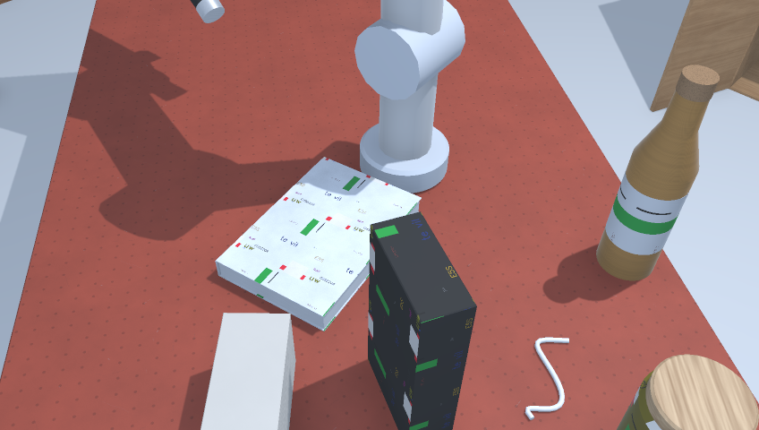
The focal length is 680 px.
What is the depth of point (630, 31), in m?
2.465
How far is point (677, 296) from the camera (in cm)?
69.8
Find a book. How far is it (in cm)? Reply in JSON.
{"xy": [315, 242], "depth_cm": 70.7}
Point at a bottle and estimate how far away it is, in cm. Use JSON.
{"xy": [657, 181], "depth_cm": 61.8}
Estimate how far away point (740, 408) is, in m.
0.470
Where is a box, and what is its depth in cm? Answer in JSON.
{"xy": [416, 323], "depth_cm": 45.7}
